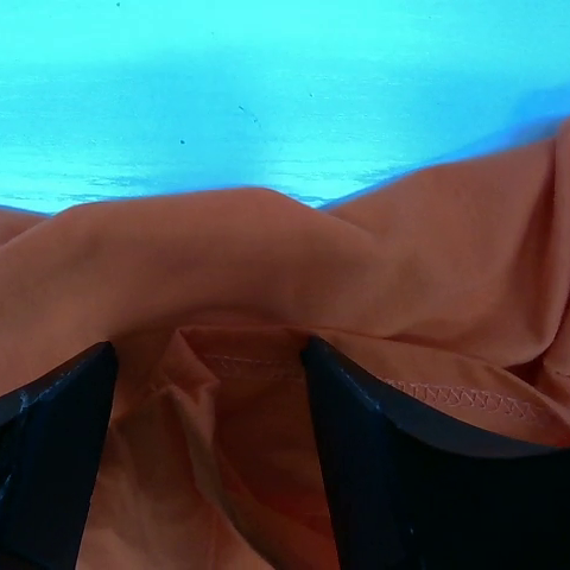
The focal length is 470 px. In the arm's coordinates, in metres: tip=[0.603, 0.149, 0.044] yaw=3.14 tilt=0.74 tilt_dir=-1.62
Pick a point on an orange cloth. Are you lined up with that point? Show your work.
Orange cloth: at (455, 279)
Going straight down, the gripper lands at: (210, 349)
Gap right in the image ≈ 0.071 m
Gap up in the image ≈ 0.022 m
Image right, in the arm's axes = (cos(yaw), sin(yaw)) = (cos(3.14), sin(3.14)) = (-1.000, 0.002)
Image up, in the arm's axes = (-sin(yaw), cos(yaw)) = (-0.002, -1.000)
Move = gap right × image right + gap up × image up = 0.071 × (-1.000, 0.002) + 0.022 × (-0.002, -1.000) = (-0.071, -0.022) m
New position = tip + move = (0.603, 0.149) + (-0.071, -0.022) = (0.532, 0.127) m
Length of the move = √((-0.071)² + (-0.022)²) = 0.074 m
Lined up (within 0.02 m)? 0.074 ≥ 0.02, so no
